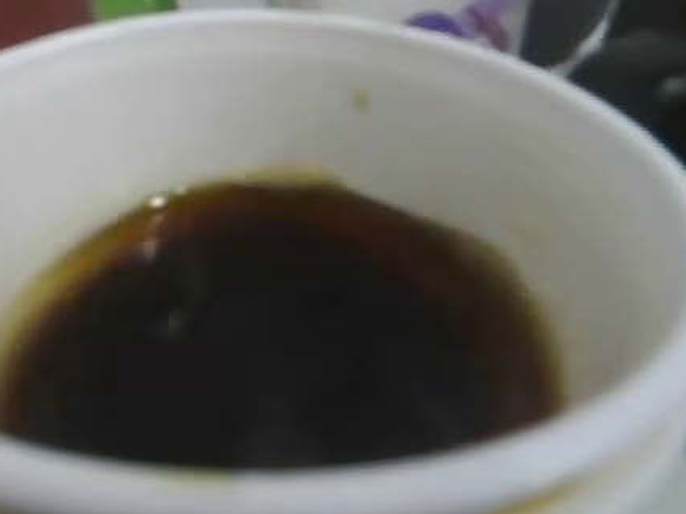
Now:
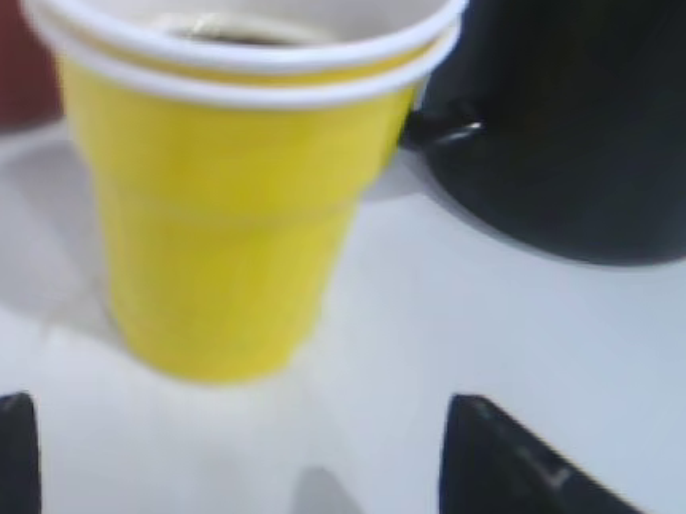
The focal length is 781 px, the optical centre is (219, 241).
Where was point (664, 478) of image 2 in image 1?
out of view
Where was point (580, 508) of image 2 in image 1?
on the gripper
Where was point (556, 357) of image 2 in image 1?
out of view
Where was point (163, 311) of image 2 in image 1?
out of view
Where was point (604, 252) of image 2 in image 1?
out of view
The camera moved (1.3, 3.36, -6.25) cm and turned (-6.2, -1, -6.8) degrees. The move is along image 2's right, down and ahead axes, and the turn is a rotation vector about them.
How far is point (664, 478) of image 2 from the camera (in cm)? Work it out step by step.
In image 1: out of view, so can't triangulate
Depth ≈ 14.9 cm
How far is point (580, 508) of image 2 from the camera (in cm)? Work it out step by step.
In image 1: it moves with the camera, so can't triangulate
Depth ≈ 8.2 cm
